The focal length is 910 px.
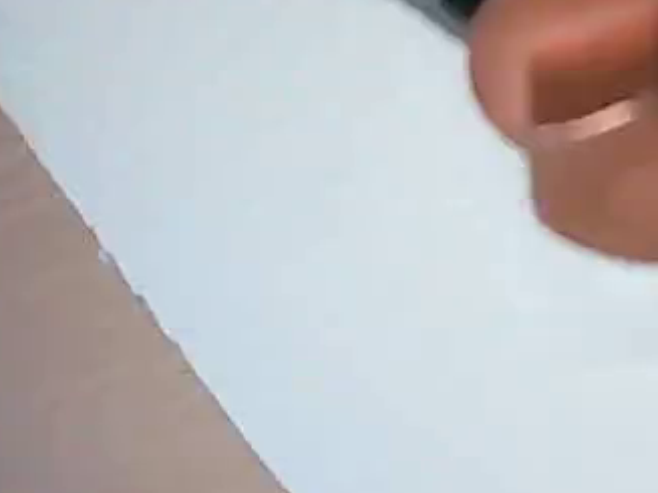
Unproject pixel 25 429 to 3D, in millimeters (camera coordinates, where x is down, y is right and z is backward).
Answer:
(50, -82, -258)

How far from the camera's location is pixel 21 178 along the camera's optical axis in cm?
22.8

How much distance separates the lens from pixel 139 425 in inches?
9.94

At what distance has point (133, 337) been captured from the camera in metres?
0.244

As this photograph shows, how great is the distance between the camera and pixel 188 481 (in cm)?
25.6

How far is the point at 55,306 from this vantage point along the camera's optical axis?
0.243m

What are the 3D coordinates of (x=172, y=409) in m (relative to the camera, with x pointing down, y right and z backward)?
(0.044, -0.042, -0.250)

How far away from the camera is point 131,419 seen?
9.92 inches

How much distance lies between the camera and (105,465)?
0.257 metres

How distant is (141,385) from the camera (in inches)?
9.79

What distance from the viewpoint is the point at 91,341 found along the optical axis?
246 millimetres
